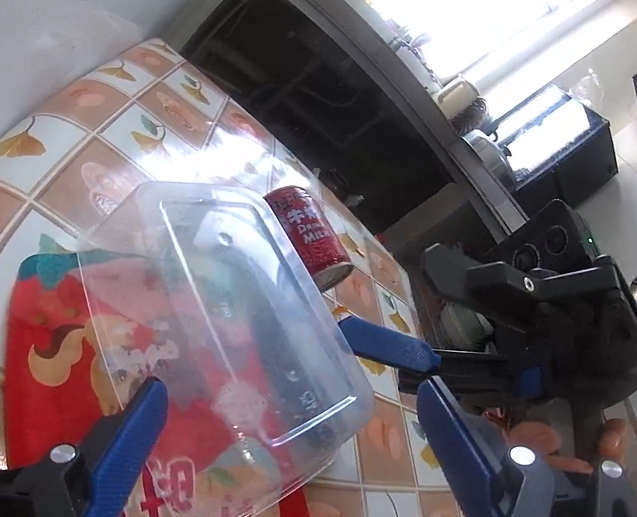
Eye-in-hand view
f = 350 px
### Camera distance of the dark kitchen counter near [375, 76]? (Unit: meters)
1.033 m, roughly.

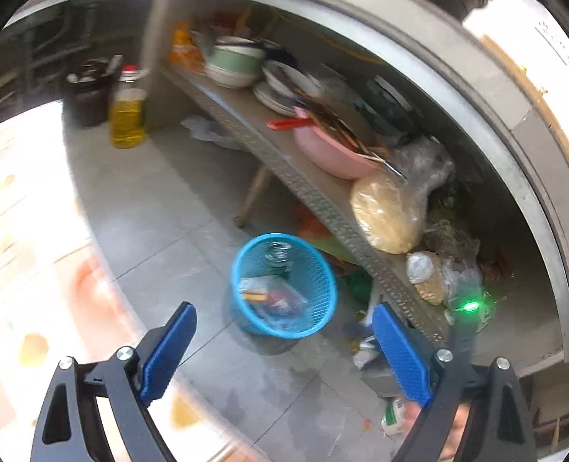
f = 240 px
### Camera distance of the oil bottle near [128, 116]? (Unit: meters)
0.676 m, roughly.

